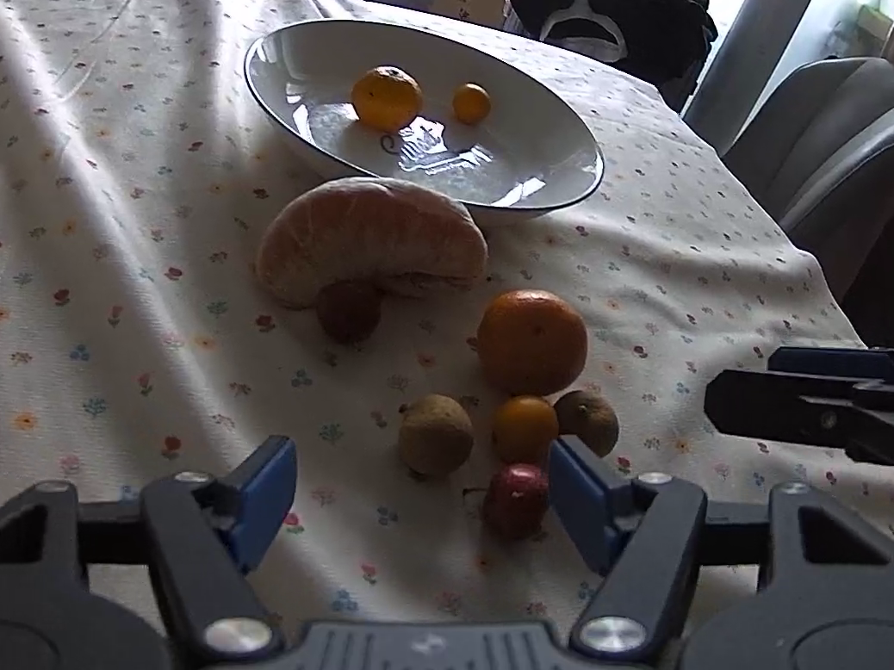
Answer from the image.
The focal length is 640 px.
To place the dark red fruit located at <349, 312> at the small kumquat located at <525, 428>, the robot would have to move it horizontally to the right in the image.
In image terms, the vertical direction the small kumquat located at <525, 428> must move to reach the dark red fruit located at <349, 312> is up.
